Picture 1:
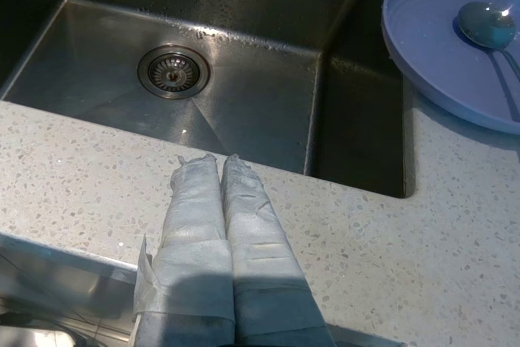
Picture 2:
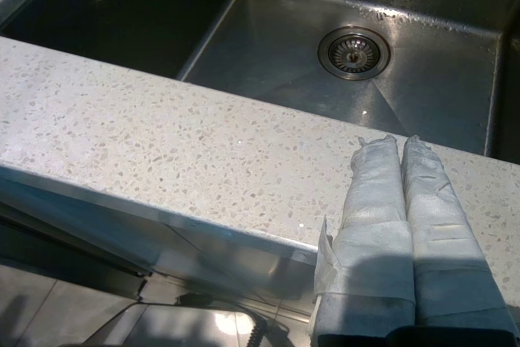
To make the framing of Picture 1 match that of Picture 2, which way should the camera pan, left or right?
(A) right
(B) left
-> (B) left
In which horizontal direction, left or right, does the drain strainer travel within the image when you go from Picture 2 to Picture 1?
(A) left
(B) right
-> (A) left
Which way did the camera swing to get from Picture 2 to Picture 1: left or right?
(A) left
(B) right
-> (B) right
